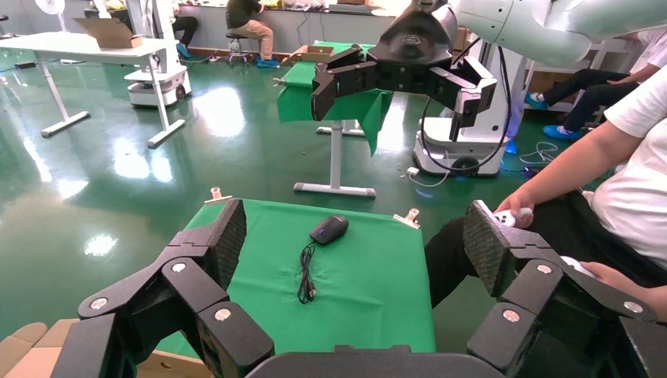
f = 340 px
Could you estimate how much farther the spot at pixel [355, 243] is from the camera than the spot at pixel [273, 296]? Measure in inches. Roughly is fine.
5 in
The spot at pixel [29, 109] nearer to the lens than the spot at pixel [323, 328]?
no
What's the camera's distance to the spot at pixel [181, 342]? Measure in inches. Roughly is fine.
24 in
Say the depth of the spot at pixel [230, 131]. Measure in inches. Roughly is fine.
121 in
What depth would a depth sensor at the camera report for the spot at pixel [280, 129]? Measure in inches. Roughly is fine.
123 in
